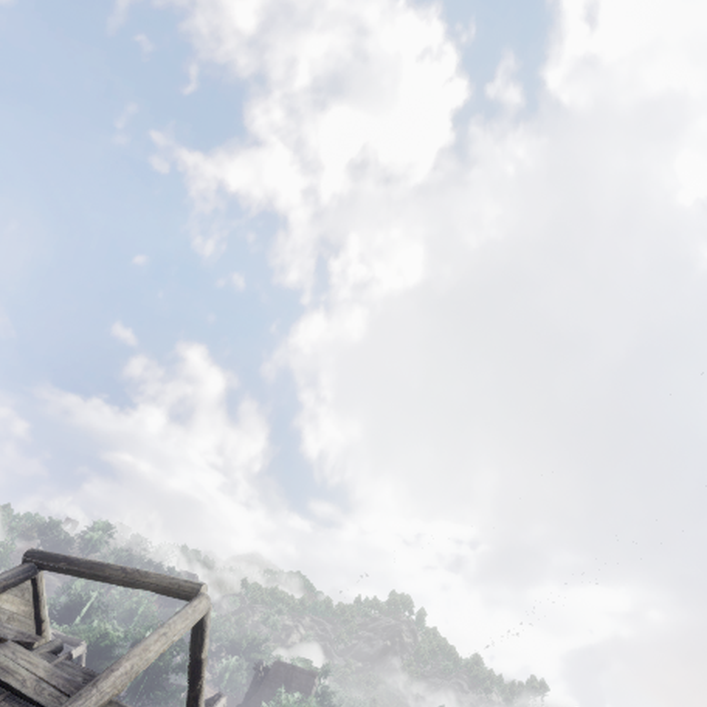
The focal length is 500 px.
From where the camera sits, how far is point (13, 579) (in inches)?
540

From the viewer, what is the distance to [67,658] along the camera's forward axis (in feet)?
36.2

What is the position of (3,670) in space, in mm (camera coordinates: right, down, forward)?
(-5932, 5363, 9954)

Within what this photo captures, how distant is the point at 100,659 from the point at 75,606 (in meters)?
11.0

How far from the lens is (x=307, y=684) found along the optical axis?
4828 centimetres

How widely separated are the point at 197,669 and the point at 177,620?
107 inches

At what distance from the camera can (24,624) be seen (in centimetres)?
1462

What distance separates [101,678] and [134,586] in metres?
4.00

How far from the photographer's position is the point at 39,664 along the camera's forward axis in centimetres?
1045

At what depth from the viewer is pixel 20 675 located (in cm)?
998

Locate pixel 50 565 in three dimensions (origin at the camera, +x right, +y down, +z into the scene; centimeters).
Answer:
(-767, 529, 1443)

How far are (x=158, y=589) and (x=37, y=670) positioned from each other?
11.4ft

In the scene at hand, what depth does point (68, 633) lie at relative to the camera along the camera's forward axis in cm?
3970

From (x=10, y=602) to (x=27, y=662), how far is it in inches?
174

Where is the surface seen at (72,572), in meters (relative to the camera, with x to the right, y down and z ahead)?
(-7.04, 5.44, 14.27)

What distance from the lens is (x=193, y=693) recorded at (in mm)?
14242

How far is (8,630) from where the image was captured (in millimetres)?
11172
